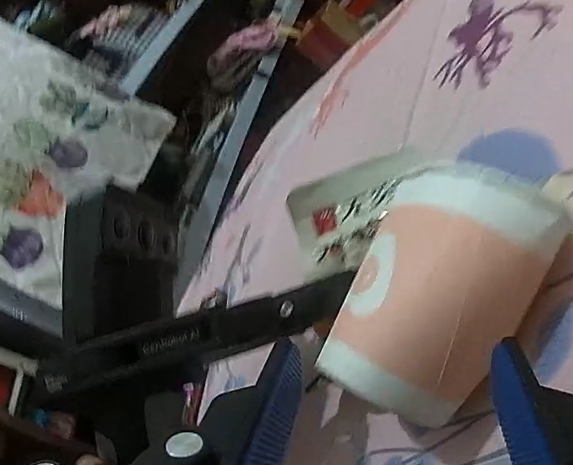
Question: How much farther from the camera is the spot at pixel (512, 102) than the spot at pixel (436, 334)?
a: 72 mm b: 137 mm
Answer: a: 72 mm

Question: Give me the depth of the spot at pixel (421, 357).
a: 146 mm b: 77 mm c: 40 mm
Answer: a: 146 mm

Question: Along the viewing direction, how far away is the spot at pixel (345, 177)?
a: 263 mm b: 128 mm
Answer: a: 263 mm

